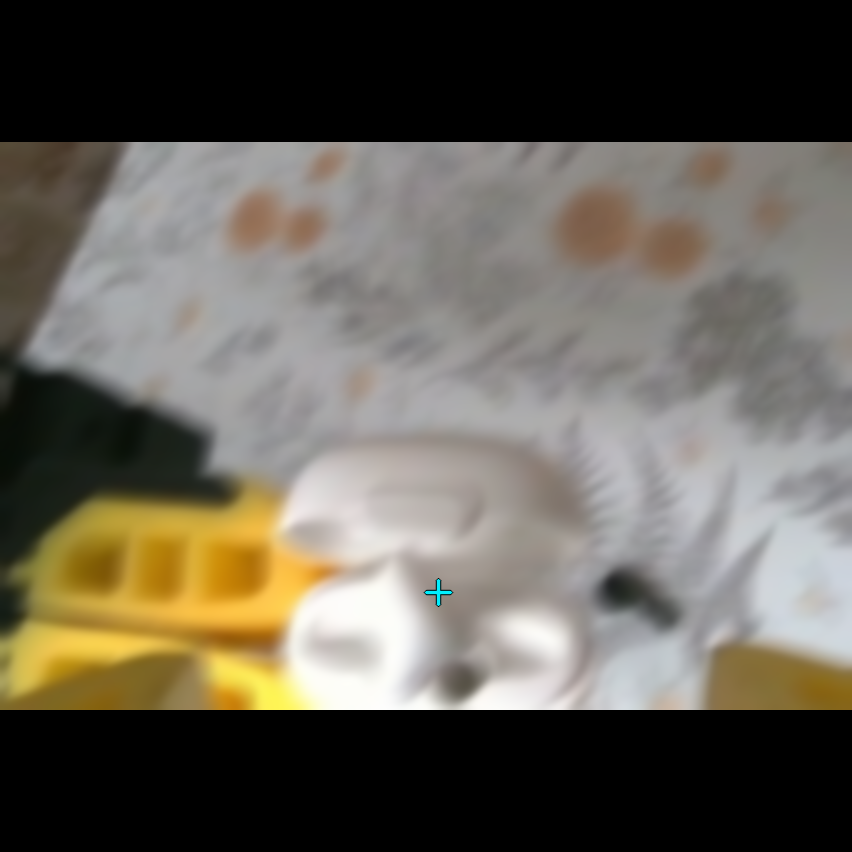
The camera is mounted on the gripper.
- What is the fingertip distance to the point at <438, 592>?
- 4.2 cm
